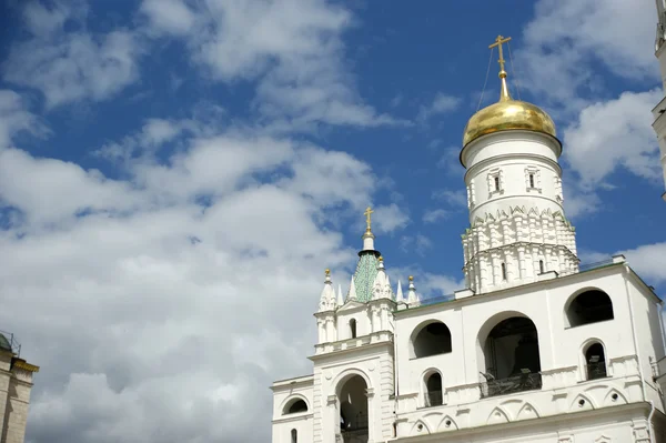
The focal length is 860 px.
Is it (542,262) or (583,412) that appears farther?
(542,262)

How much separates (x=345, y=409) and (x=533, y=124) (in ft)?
57.5

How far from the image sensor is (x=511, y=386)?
3694cm

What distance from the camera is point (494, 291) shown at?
127ft

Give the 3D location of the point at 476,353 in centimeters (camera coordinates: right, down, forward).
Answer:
(638, 586, 3819)

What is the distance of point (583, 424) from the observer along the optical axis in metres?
34.1

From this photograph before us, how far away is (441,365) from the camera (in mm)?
38844

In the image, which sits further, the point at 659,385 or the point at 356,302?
the point at 356,302

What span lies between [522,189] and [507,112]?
169 inches

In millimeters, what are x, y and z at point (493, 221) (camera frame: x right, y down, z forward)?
(7863, 0, 42188)

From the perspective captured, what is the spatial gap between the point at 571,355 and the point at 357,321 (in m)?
12.0

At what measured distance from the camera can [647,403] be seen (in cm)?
3291

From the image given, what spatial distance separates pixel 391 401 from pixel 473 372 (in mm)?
4456

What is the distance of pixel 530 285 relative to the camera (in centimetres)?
3794

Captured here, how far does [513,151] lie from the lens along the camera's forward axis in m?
43.5

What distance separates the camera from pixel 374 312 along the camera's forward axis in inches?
1703

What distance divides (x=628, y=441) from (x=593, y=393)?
2.26 m

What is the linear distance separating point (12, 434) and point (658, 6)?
3025 centimetres

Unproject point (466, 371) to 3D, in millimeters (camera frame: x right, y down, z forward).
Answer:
(5901, 6611, 37969)

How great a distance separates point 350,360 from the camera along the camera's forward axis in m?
42.2
